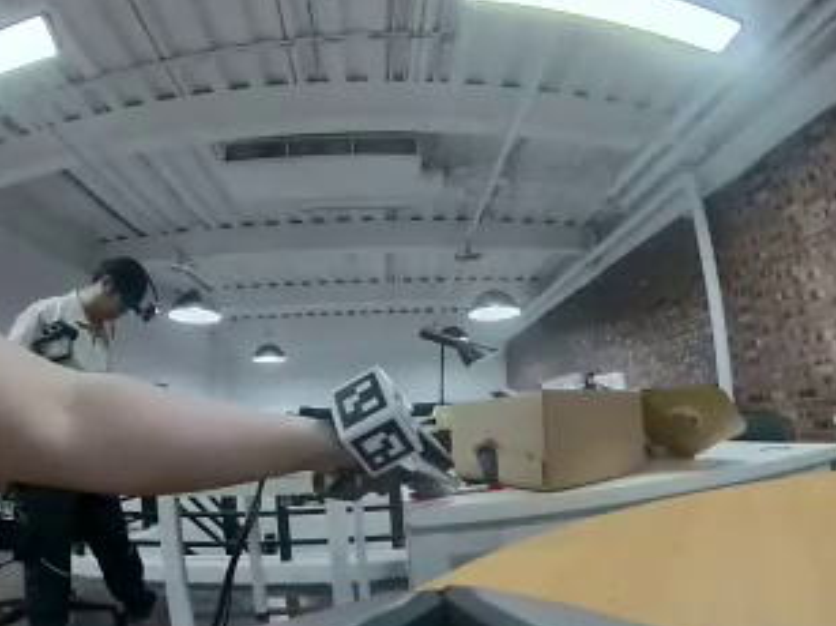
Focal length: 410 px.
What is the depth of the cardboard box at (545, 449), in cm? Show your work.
Real span ≈ 12.5 cm
Opposite edges: (545, 393), (545, 488)
Apparent span = 488 − 393 = 95 px
Distance = focal length × real span ÷ apparent span = 410 × 12.5 ÷ 95 = 53.9 cm
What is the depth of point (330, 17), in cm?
163.1
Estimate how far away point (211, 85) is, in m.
1.911
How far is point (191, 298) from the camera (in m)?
3.154
